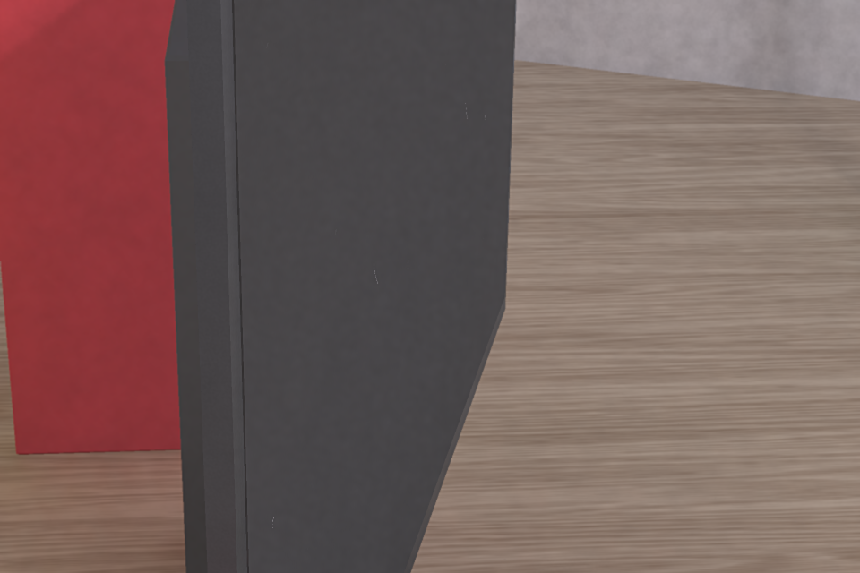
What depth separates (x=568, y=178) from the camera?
3540mm

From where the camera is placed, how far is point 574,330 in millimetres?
2828

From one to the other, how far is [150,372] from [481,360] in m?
1.52

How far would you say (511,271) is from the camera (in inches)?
120.59

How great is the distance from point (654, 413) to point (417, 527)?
1844 millimetres

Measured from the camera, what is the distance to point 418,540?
0.75m

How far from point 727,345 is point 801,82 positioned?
1527 millimetres

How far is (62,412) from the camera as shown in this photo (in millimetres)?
2380

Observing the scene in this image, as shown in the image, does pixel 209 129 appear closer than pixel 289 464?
Yes

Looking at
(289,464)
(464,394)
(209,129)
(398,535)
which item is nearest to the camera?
(209,129)

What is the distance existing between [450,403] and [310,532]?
28.1cm

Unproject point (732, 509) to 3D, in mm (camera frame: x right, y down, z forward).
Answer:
(397, 294, 2294)

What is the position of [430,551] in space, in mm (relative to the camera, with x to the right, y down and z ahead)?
(1, 332, 2183)

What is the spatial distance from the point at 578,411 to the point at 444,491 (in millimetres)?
317

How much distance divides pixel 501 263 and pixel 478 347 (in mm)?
80

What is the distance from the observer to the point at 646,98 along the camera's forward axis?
13.414 feet

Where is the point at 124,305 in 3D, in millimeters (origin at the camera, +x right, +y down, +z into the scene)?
(-407, 26, 2330)

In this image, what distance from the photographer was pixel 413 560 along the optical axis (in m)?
0.74

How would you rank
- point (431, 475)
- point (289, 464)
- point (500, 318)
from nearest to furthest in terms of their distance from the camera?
point (289, 464) → point (431, 475) → point (500, 318)

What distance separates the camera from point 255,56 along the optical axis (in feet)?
1.40

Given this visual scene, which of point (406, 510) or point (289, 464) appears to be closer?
point (289, 464)

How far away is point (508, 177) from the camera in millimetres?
961

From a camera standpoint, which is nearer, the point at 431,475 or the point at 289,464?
the point at 289,464
